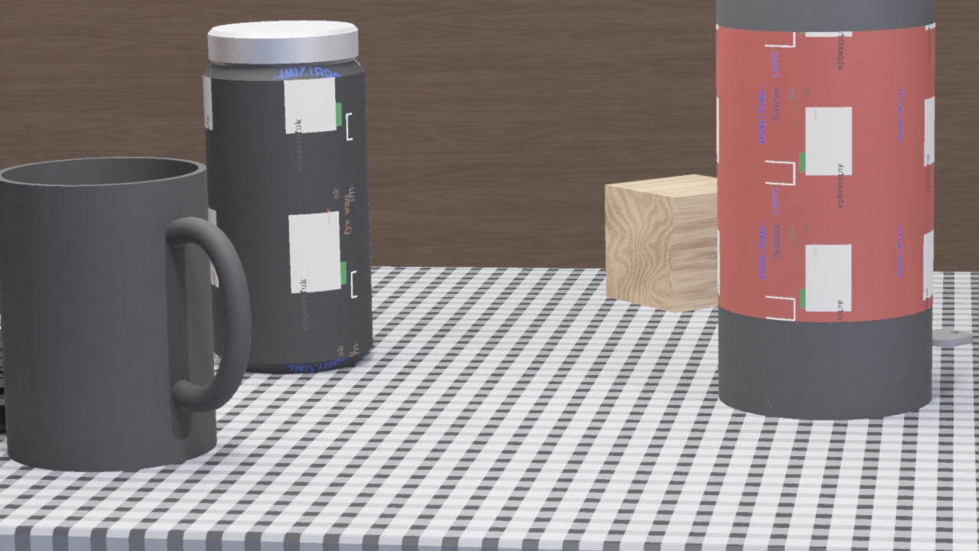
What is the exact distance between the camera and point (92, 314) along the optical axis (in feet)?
3.331

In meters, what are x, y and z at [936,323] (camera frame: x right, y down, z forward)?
(0.210, 0.022, 1.276)

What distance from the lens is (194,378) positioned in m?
1.040

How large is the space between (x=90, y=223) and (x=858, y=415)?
0.314 m

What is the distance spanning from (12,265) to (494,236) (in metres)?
3.201

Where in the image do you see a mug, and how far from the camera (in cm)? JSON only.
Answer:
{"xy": [115, 314], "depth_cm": 101.6}

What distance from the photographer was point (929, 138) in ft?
3.575

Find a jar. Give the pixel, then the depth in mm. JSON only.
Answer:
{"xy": [292, 189], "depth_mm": 1173}

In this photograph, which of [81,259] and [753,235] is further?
[753,235]

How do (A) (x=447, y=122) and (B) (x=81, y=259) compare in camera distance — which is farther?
(A) (x=447, y=122)

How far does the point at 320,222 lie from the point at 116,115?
3068 millimetres

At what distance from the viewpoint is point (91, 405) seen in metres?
1.021

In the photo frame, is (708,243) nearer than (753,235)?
No

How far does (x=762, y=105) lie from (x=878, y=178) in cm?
5.4

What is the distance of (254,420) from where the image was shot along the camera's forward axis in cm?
110.6

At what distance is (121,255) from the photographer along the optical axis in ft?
3.324

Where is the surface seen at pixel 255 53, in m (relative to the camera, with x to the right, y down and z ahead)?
(-0.101, -0.095, 1.167)

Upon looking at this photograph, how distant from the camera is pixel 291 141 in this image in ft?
3.836

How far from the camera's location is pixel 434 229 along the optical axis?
166.18 inches
